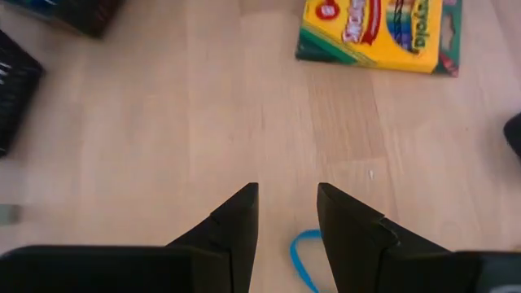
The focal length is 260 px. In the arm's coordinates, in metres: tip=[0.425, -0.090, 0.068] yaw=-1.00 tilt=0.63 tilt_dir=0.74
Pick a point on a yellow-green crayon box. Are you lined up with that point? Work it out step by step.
Yellow-green crayon box: pixel (384, 33)
Where the gripper would land if it went straight down: (292, 206)
Gap right in the picture ≈ 0.071 m
Gap up in the picture ≈ 0.118 m
Picture right, in the arm's axes = (cos(yaw), sin(yaw)) = (cos(-1.00), sin(-1.00)) = (0.540, -0.841)
Picture up, in the arm's axes = (-sin(yaw), cos(yaw)) = (0.841, 0.540)
Move = gap right * picture right + gap up * picture up = 0.071 * (0.540, -0.841) + 0.118 * (0.841, 0.540) = (0.138, 0.004) m
Target = tip + move = (0.425, -0.090) + (0.138, 0.004) = (0.563, -0.086) m
Length of the move = sqrt(0.138^2 + 0.004^2) = 0.138 m
Lined up (within 0.02 m)? 0.138 >= 0.02, so no
